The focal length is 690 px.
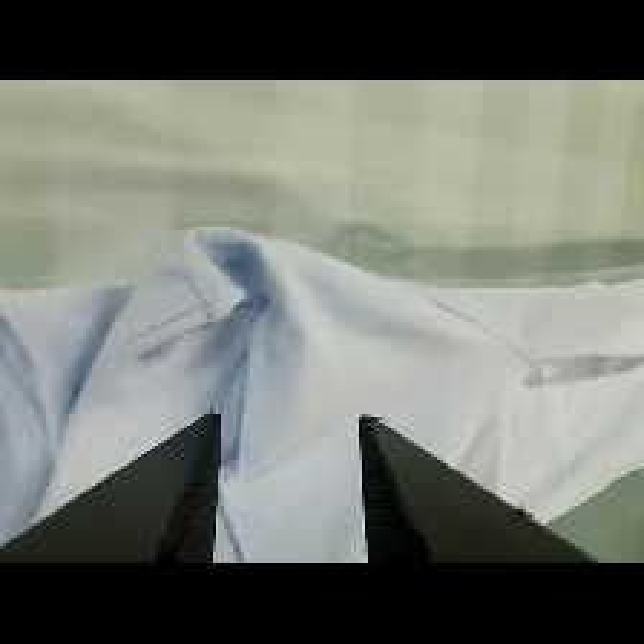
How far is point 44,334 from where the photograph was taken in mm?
194

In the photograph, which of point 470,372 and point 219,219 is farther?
point 470,372

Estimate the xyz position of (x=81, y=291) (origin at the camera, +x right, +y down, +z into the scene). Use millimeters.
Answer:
(-63, -12, 199)

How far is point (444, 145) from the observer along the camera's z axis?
288 mm

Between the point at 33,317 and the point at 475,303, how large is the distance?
0.207m

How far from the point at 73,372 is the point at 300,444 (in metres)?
0.098

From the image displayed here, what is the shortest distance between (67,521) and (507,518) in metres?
0.050

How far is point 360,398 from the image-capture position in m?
0.285

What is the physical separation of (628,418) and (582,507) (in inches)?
2.73

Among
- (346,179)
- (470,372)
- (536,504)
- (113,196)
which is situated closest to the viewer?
(113,196)

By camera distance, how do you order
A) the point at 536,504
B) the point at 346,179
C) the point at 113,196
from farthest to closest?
1. the point at 536,504
2. the point at 346,179
3. the point at 113,196

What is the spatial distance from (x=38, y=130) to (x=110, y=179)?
2.3cm

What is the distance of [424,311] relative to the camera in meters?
0.301

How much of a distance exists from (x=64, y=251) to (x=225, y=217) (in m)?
0.055

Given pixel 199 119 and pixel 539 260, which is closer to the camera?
pixel 199 119

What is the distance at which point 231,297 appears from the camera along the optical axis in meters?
0.227

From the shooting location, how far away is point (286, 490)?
270 millimetres

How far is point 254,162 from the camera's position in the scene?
0.228 metres

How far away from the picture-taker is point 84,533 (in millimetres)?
75

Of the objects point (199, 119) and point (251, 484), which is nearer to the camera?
point (199, 119)

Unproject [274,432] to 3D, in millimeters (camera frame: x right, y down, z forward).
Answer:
(-9, 37, 257)

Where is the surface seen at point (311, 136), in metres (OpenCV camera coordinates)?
(0.004, -0.069, 0.241)

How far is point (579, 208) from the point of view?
370mm
